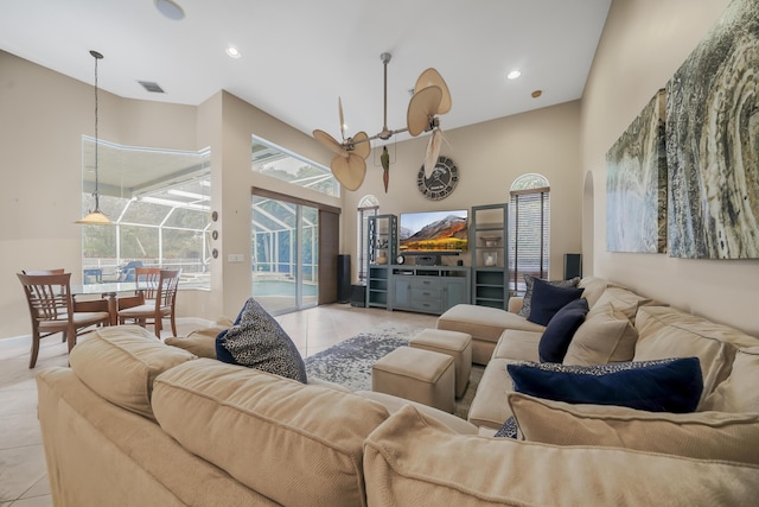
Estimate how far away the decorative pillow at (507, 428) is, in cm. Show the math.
Opposite edges: (493, 435), (518, 435)
True size ≈ 7.6 cm
Apparent size = 518 - 493 = 25 px
Focal length ≈ 270 px
Depth = focal length * true size / apparent size = 270 * 7.6 / 25 = 82.1 cm
